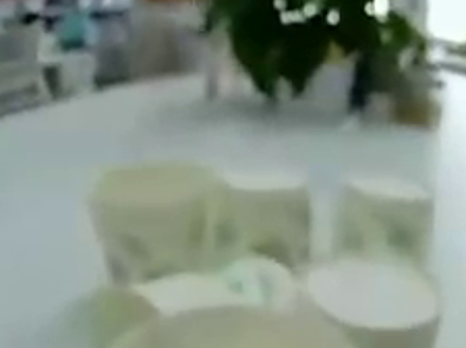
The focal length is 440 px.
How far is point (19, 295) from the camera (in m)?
0.305
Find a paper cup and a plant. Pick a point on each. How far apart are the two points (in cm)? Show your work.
Paper cup: pixel (150, 210), depth ~ 24.0 cm
Plant: pixel (288, 21), depth ~ 66.0 cm
Offset in the image plane ~ 37.6 cm
Depth offset = 66.0 - 24.0 = 42.0 cm
Total distance = sqrt(offset in the image plane**2 + depth offset**2) = sqrt(37.6**2 + 42.0**2) = 56.4 cm
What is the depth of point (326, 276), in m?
0.163
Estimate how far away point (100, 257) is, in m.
0.352
